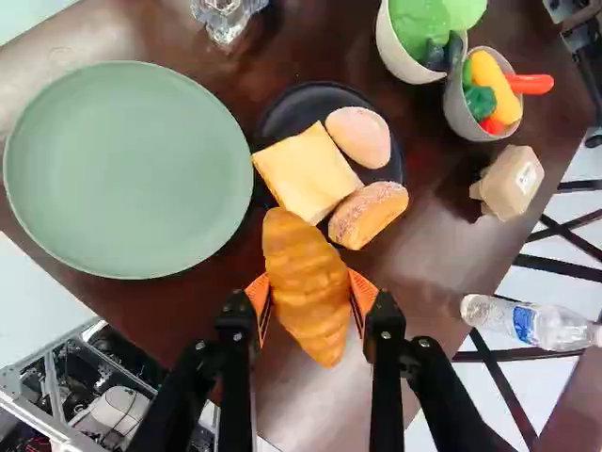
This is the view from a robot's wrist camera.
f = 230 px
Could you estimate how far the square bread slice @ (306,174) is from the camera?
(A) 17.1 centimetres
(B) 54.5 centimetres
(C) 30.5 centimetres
(C) 30.5 centimetres

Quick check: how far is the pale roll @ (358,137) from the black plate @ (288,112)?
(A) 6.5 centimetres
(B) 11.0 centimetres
(B) 11.0 centimetres

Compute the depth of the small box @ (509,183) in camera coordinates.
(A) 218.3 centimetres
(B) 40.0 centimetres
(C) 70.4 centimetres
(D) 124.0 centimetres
(B) 40.0 centimetres

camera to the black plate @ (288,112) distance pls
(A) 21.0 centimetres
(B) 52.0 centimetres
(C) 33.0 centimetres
(C) 33.0 centimetres

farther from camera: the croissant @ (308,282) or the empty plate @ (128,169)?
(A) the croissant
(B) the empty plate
(B) the empty plate

